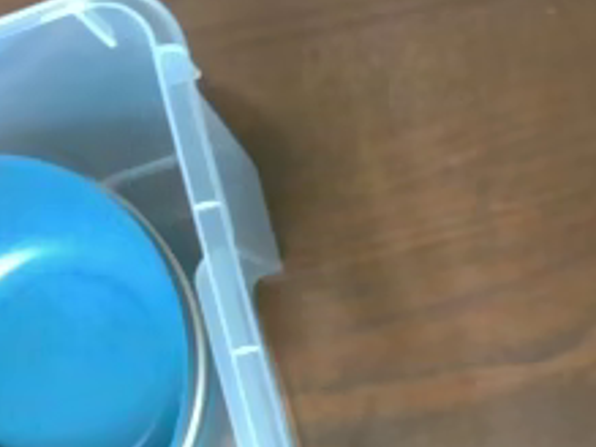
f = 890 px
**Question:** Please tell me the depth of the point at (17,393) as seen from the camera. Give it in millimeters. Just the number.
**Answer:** 420

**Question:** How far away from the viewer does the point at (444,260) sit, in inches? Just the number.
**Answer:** 16.4

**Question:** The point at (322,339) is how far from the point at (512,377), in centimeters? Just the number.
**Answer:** 9.3

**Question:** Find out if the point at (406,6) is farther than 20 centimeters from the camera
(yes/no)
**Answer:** Yes.

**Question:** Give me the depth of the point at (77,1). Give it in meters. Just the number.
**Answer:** 0.338

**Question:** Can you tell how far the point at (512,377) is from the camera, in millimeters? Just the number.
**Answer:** 396

